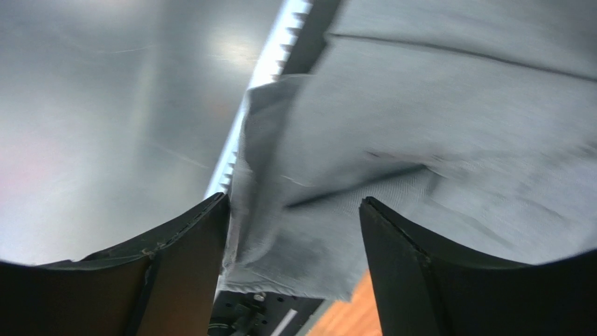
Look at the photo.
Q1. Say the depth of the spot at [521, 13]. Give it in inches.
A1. 6.6 inches.

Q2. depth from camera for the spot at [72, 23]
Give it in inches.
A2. 8.3 inches.

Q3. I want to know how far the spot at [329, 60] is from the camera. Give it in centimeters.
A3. 19.4 centimeters.

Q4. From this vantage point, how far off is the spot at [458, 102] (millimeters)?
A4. 192 millimeters.

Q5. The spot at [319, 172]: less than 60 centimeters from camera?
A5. Yes.

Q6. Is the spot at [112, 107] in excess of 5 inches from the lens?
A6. Yes.

